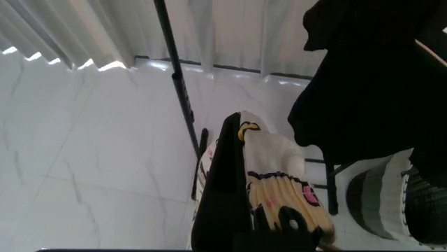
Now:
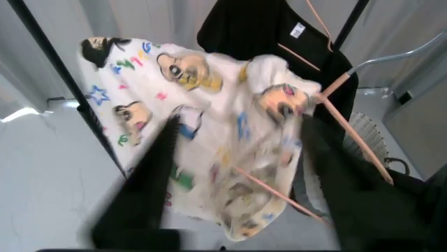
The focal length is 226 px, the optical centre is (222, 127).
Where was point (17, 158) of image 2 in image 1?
[106, 105]
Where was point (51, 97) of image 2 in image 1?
[138, 55]
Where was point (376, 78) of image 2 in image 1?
out of view
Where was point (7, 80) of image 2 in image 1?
[108, 35]
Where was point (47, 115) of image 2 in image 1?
[132, 70]
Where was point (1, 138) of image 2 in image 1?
[96, 85]
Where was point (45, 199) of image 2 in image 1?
[122, 146]
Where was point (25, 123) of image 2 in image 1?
[115, 75]
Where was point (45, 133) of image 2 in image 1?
[129, 87]
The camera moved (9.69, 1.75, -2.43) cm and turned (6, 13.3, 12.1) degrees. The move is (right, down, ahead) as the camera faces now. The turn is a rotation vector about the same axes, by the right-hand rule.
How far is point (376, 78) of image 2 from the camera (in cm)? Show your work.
In image 1: out of view, so can't triangulate
Estimated depth ≈ 177.5 cm
